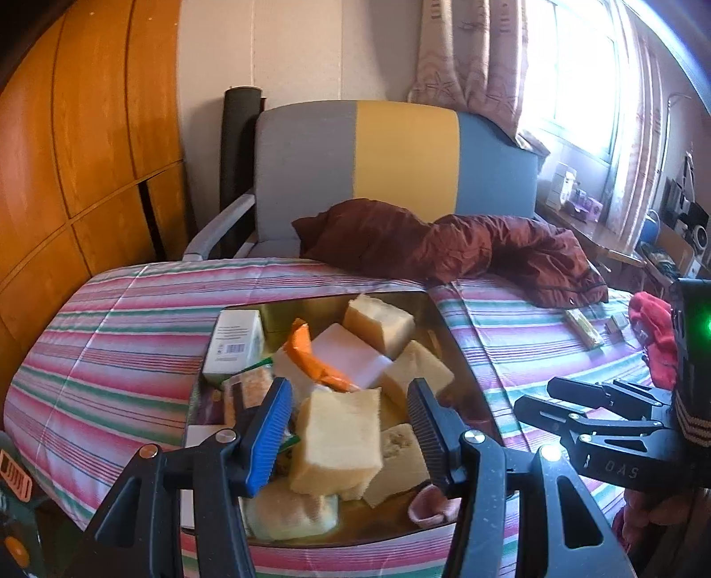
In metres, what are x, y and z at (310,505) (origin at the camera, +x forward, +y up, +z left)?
(0.151, -0.156, 0.032)

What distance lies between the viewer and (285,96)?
973 mm

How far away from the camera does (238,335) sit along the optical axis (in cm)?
28.4

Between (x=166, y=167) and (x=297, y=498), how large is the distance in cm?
136.5

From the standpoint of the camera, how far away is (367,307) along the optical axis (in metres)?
0.324

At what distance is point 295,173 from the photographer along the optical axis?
0.924 metres

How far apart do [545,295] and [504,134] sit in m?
0.764

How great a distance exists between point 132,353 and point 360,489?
1.270 feet

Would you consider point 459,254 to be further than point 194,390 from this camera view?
Yes

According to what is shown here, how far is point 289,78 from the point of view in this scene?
92.3cm

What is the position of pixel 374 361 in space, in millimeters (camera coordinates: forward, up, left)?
(287, -78, -20)

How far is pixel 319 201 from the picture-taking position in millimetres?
962

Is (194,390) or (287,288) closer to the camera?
(194,390)

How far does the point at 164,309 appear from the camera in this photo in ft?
1.309

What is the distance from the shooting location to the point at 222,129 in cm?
91.7

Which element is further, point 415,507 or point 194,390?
point 194,390

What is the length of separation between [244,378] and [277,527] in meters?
0.135

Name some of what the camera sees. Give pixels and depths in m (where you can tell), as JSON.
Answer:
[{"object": "red cloth", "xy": [653, 337]}, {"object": "yellow-green bar", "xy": [584, 329], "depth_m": 0.375}, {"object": "orange packet", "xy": [311, 355]}, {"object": "white box", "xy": [235, 340], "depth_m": 0.279}, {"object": "pink block", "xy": [351, 355], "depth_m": 0.298}, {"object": "dark red jacket", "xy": [467, 244], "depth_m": 0.424}]
